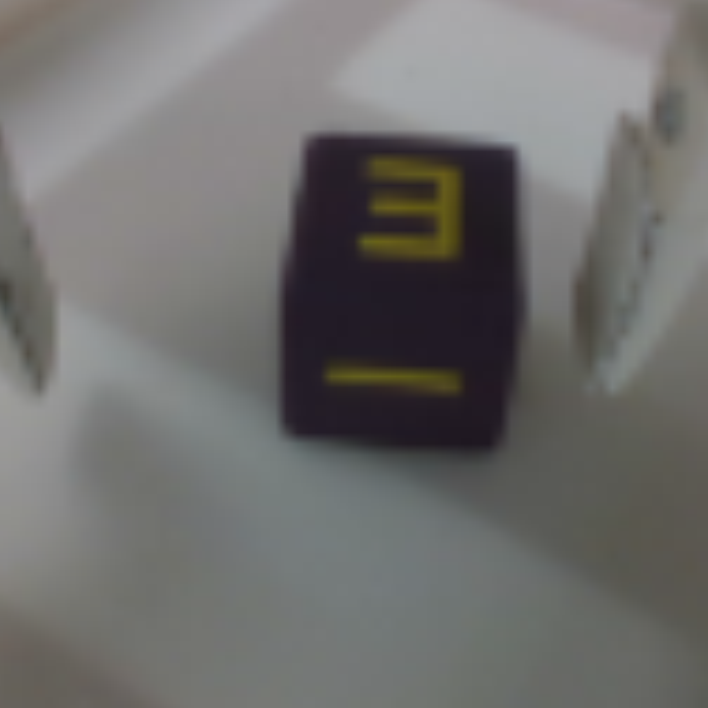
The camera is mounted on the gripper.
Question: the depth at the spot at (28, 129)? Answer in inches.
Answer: 9.1 inches

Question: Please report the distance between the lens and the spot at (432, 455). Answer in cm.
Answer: 18.6 centimeters

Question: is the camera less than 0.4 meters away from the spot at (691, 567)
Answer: yes

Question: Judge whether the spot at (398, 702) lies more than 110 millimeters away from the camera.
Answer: yes

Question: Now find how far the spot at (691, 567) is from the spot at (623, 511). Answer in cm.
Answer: 1.3 centimeters

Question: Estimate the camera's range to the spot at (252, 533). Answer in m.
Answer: 0.177 meters

